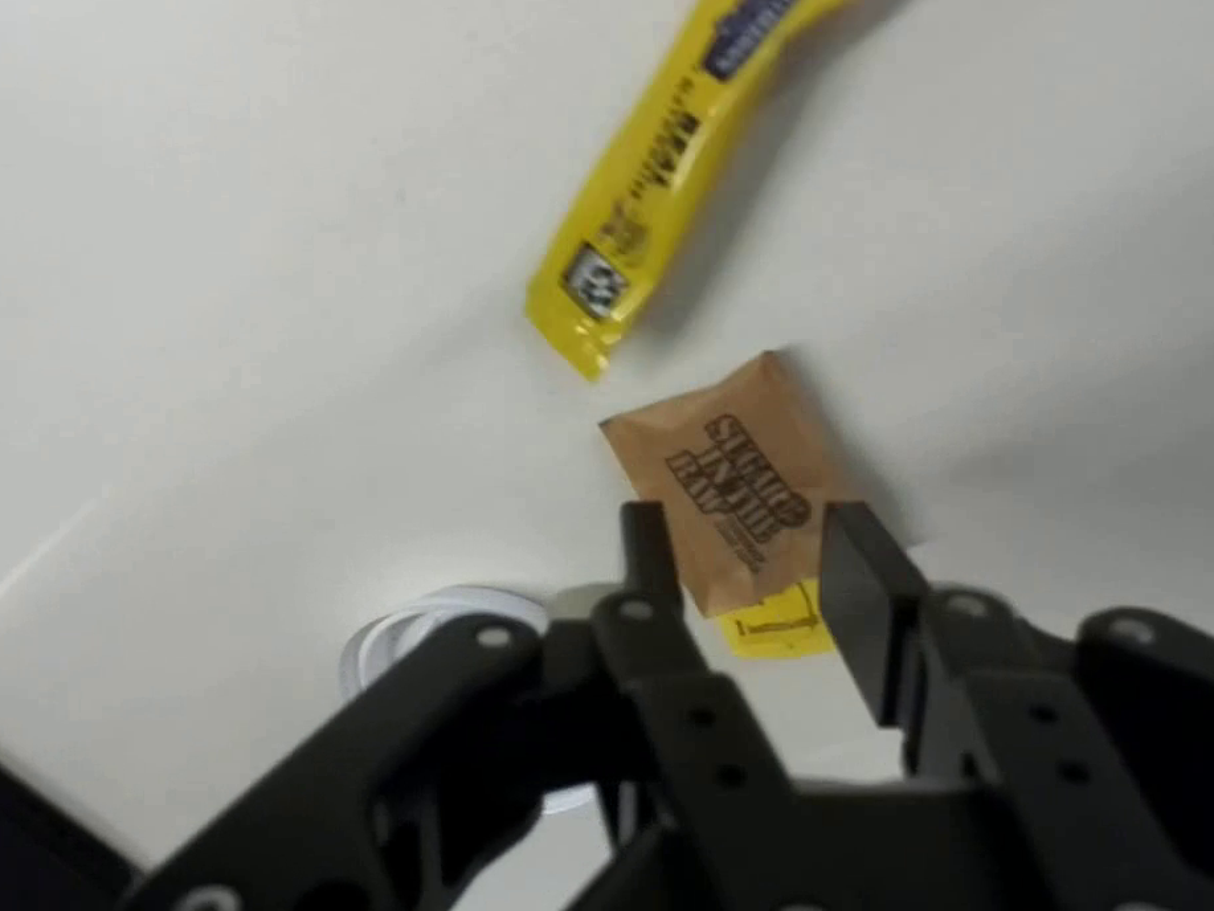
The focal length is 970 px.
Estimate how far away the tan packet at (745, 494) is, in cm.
23.7
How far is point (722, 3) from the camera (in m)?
0.181
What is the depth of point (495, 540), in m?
0.281
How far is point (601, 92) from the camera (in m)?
0.203
